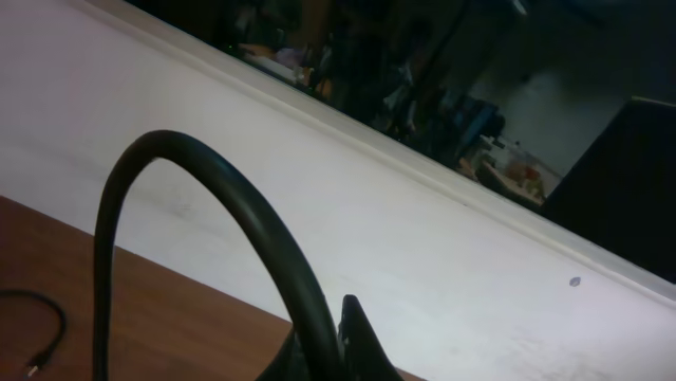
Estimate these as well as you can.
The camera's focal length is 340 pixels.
pixel (285,331) or pixel (149,96) in front: Pixel (149,96)
the pale wall at (424,264) camera range: 585 mm
pixel (41,285) depth estimate: 501 mm
true distance the pale wall at (424,264) to pixel (149,96): 509 mm
pixel (119,250) camera depth: 616 mm
pixel (41,285)–pixel (260,171) distance: 360 mm
Euclidean distance pixel (154,361) to pixel (176,100): 380 mm
